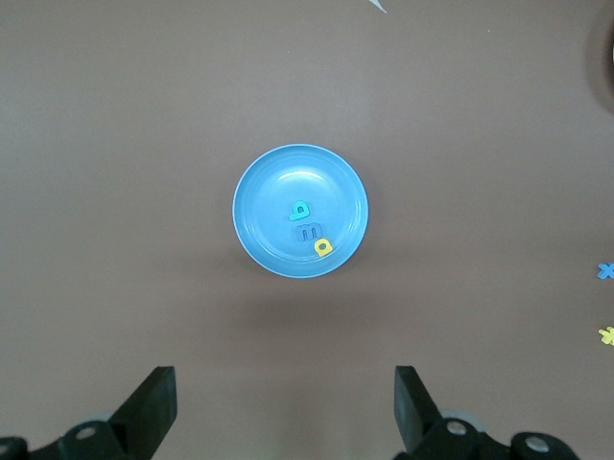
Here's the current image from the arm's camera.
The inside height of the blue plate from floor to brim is 1.7 centimeters.
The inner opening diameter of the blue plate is 18.4 centimeters.
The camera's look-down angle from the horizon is 81 degrees.
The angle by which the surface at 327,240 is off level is 7 degrees.
